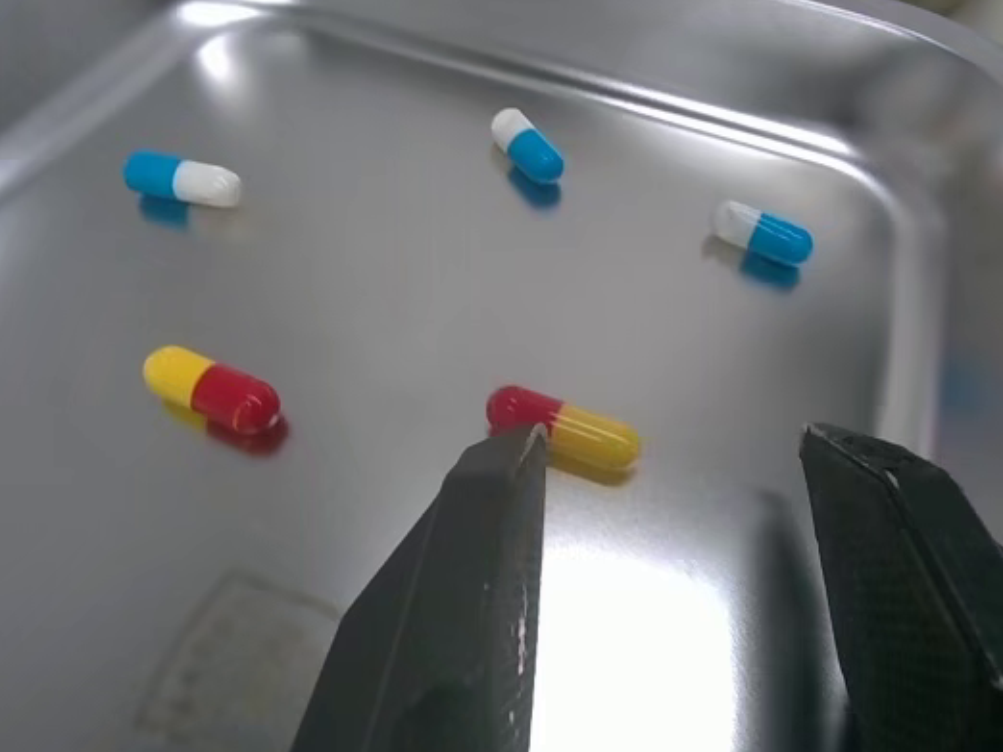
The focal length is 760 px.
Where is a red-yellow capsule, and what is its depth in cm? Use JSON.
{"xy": [588, 437], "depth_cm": 10.8}
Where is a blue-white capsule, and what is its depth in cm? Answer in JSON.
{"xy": [515, 135], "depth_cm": 14.4}
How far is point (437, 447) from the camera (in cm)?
10.9
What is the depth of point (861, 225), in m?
0.147
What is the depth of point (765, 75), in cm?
15.8
